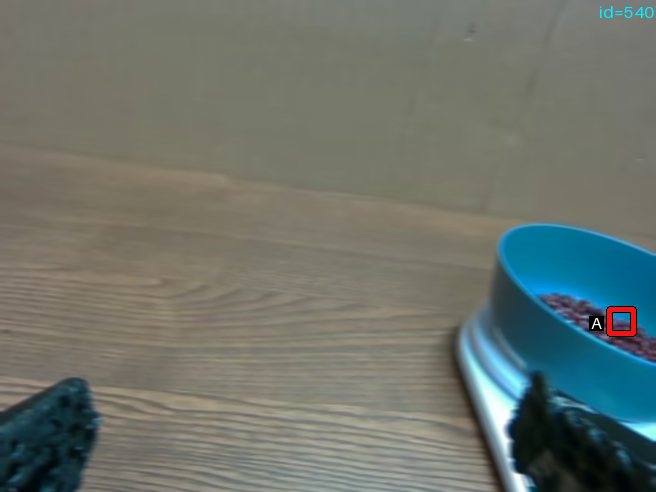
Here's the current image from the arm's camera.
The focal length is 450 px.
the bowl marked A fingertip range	361 mm
